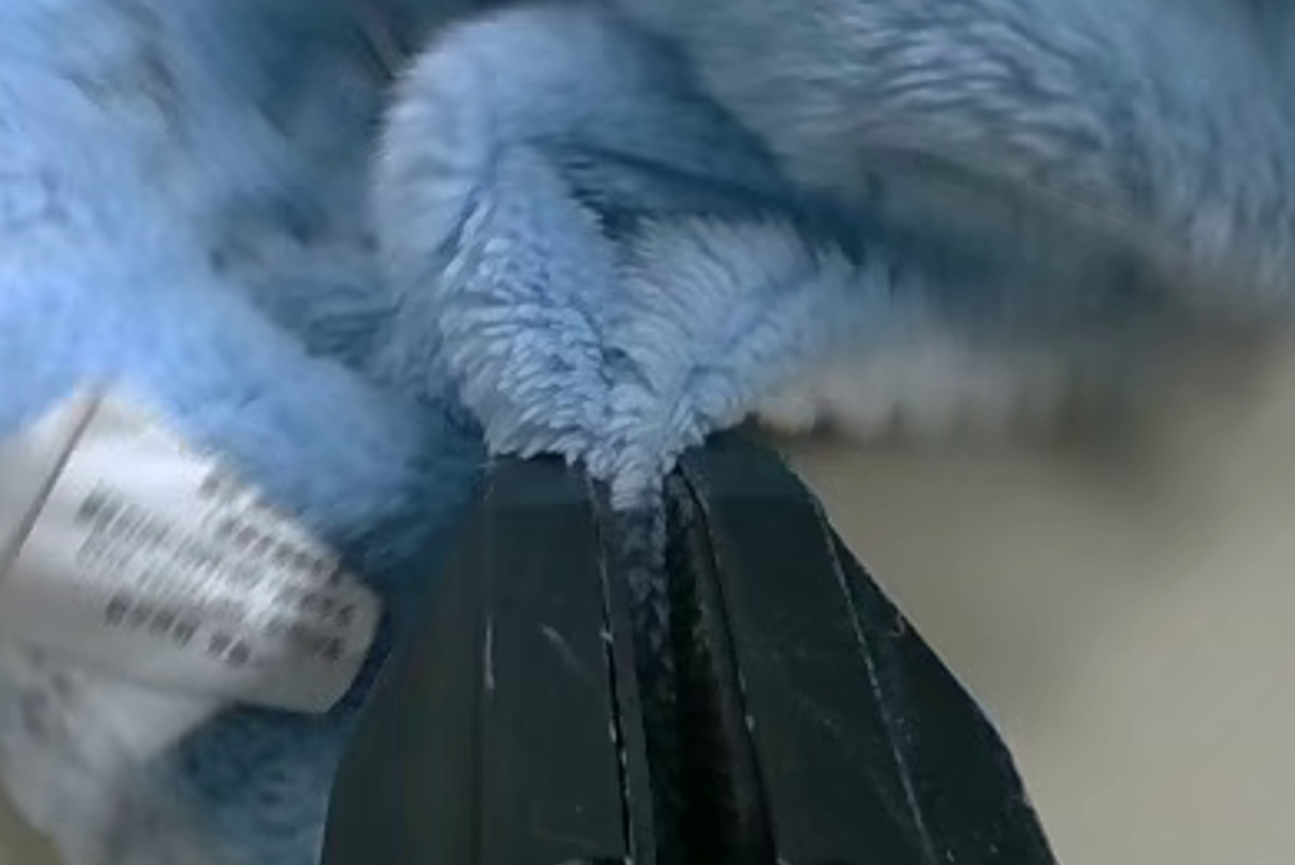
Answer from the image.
the small white tag length	2.5 cm
breadth of the small white tag	1.5 cm
